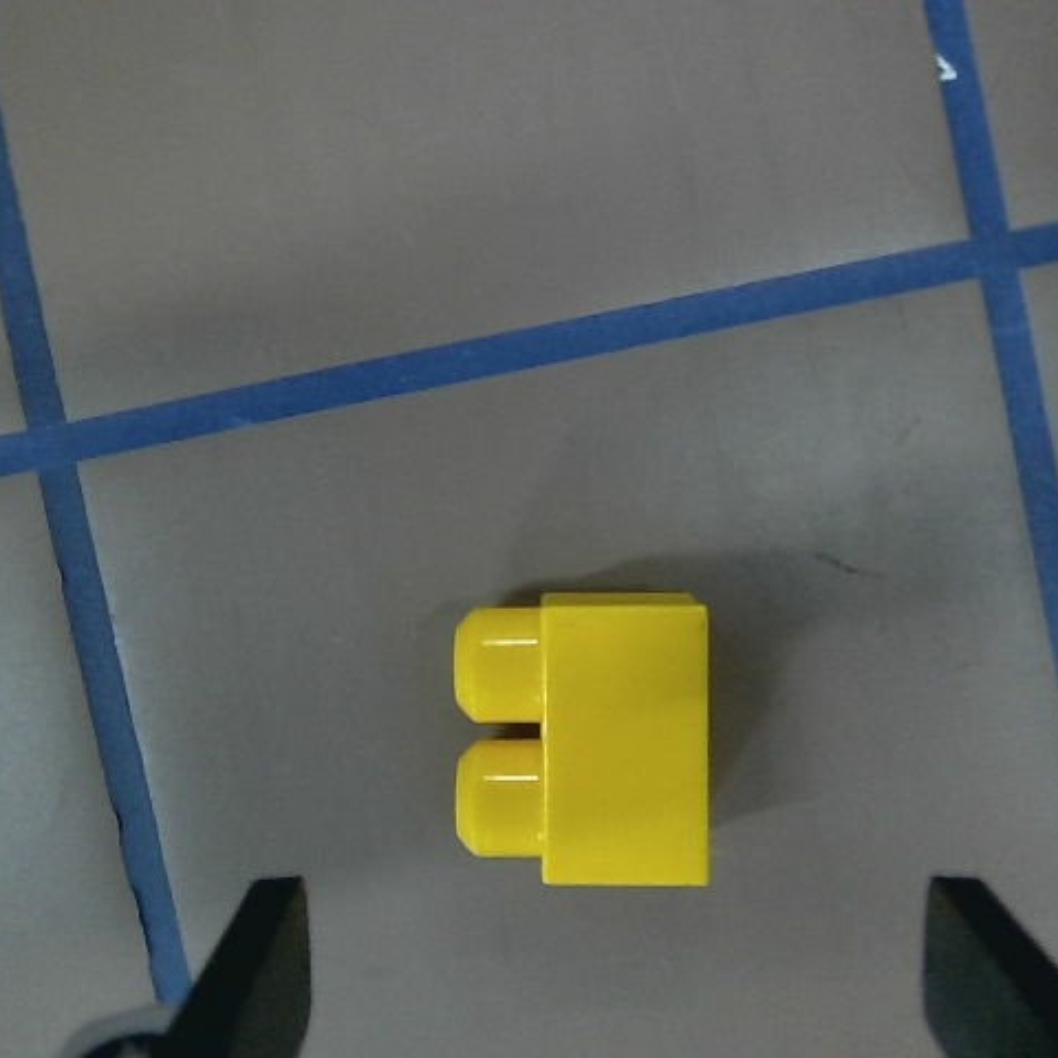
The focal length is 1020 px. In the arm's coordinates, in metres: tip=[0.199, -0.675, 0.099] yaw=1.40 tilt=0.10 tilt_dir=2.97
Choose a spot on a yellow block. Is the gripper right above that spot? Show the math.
Yellow block: pixel (600, 794)
Spot straight below the gripper: (604, 789)
Error right in the picture ≈ -0.001 m
Error up in the picture ≈ -0.001 m
Picture right, in the arm's axes = (cos(yaw), sin(yaw)) = (cos(1.40), sin(1.40)) = (0.170, 0.985)
Picture up, in the arm's axes = (-sin(yaw), cos(yaw)) = (-0.985, 0.170)
Move = error right × picture right + error up × picture up = -0.001 × (0.170, 0.985) + (-0.001) × (-0.985, 0.170) = (0.001, -0.001) m
Goal = tip + move = (0.199, -0.675) + (0.001, -0.001) = (0.200, -0.676) m
Distance to move = √(0.001² + (-0.001)²) = 0.001 m
Lined up (within 0.02 m)? 0.001 < 0.02, so yes
